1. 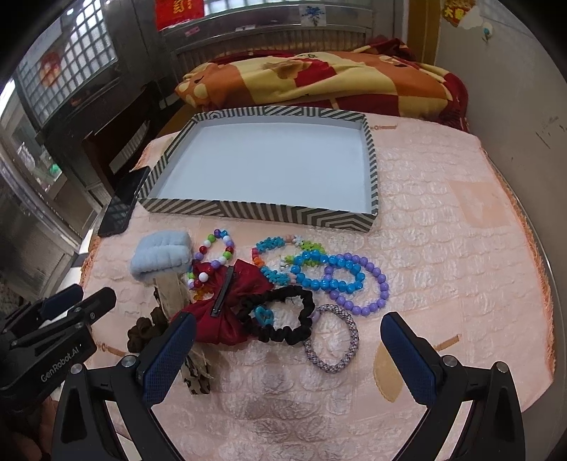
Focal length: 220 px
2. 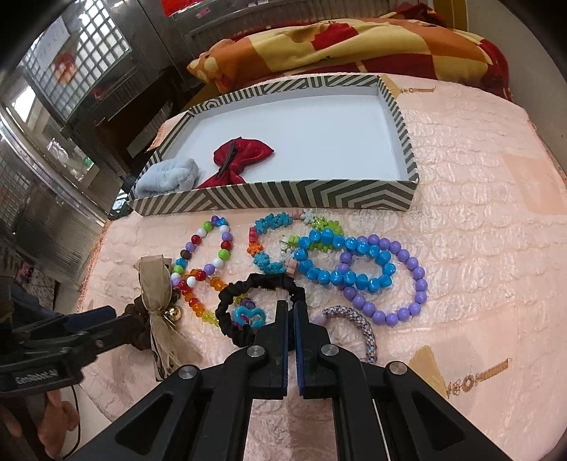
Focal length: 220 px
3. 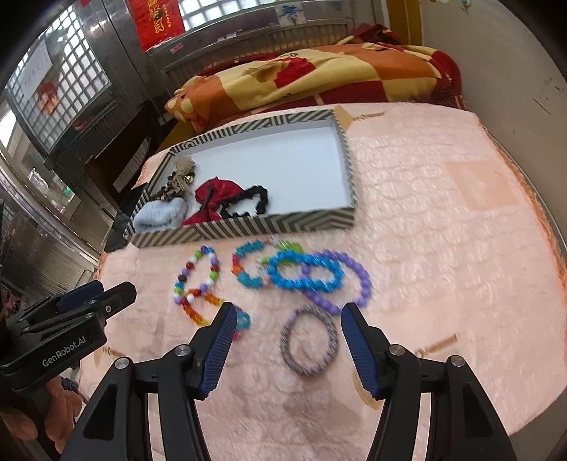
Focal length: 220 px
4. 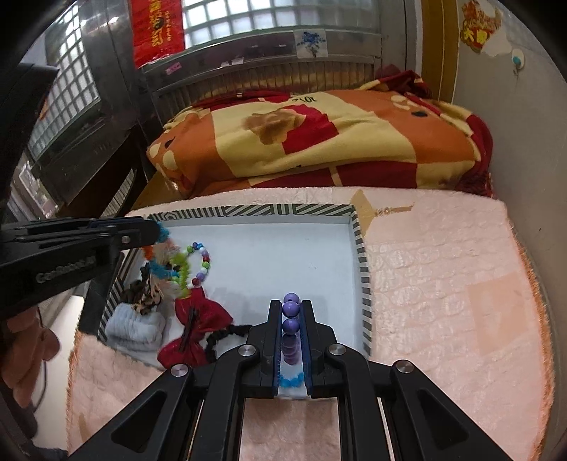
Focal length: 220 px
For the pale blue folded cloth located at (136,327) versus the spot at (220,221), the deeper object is the spot at (220,221).
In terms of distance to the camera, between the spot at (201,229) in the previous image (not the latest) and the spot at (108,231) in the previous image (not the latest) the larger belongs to the spot at (108,231) in the previous image (not the latest).
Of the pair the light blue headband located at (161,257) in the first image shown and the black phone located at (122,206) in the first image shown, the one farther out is the black phone.
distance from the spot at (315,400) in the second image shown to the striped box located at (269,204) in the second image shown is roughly sixteen centimetres
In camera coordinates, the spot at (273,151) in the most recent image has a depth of thirty centimetres.
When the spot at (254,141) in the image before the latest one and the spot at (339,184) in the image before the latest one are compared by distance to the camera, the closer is the spot at (339,184) in the image before the latest one.
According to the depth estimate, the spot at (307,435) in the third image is fourteen centimetres from the camera.
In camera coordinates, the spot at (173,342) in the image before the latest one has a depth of twenty centimetres.
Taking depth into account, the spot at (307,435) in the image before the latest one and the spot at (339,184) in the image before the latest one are twenty-seven centimetres apart.
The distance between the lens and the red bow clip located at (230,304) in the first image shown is nineteen centimetres.
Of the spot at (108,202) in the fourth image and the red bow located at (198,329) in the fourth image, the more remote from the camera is the spot at (108,202) in the fourth image.
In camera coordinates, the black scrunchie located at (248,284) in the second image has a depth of sixteen centimetres.
